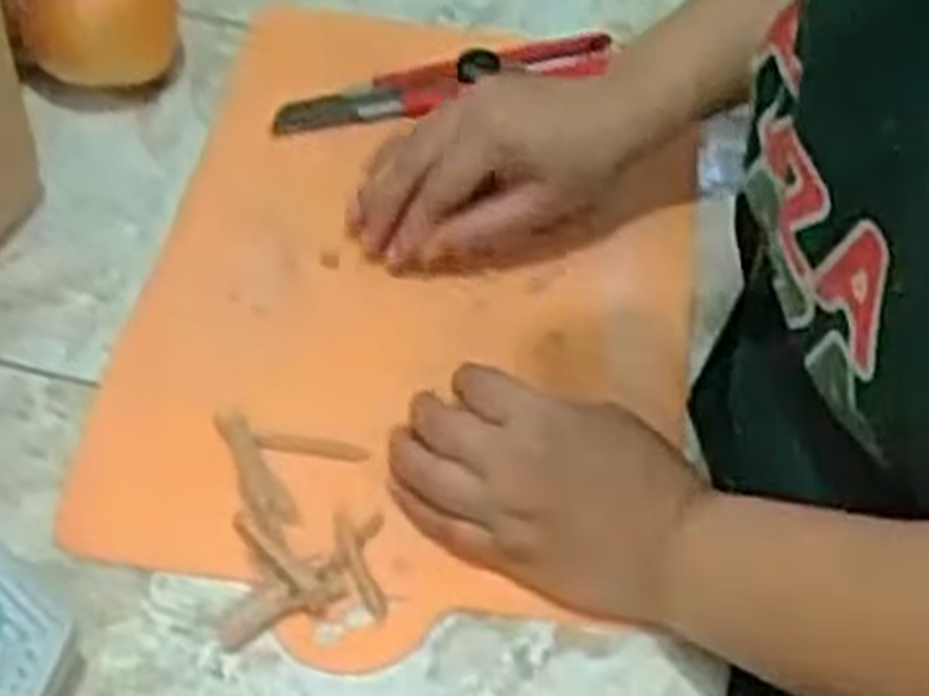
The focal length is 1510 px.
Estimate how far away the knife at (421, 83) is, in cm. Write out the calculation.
Opposite edges: (270, 128), (614, 42)
Physical span parallel to the image plane ≈ 18.5 cm
Span in the image = √((614 − 270)² + (128 − 42)²) = 355 px
Depth = focal length × physical span / span in the image = 1510 × 18.5 / 355 = 78.7 cm
